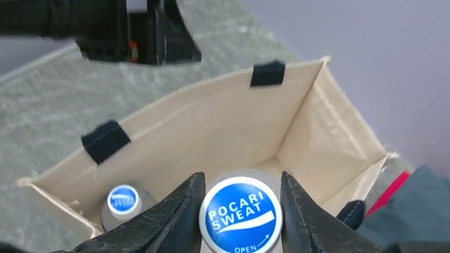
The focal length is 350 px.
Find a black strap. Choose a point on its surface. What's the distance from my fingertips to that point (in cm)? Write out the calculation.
Where the fingertips would meet: at (242, 181), depth ≈ 14.9 cm
Black strap: at (109, 137), depth ≈ 32.4 cm
Forward = object depth − fingertip depth = 32.4 − 14.9 = 17.5 cm
Right of the fingertips ≈ -12.9 cm
Down from the fingertips ≈ -1.9 cm
Total distance = √(forward² + right² + down²) = √(17.5² + (-12.9)² + (-1.9)²) = 21.8 cm
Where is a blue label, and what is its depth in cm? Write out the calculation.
Position in the image: (241, 212)
Edges: (216, 194), (266, 244)
Size in pixels = √((266 − 216)² + (244 − 194)²) = 71 px
Actual size ≈ 2.5 cm
Depth = focal length × actual size ÷ size in pixels = 350 × 2.5 ÷ 71 = 12.3 cm
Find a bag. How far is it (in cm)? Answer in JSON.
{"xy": [272, 117], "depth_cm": 47.4}
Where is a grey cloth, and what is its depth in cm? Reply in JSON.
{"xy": [428, 209], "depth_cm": 56.5}
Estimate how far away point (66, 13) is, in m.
0.29
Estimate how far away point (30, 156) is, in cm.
55.5
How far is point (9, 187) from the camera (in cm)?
52.8
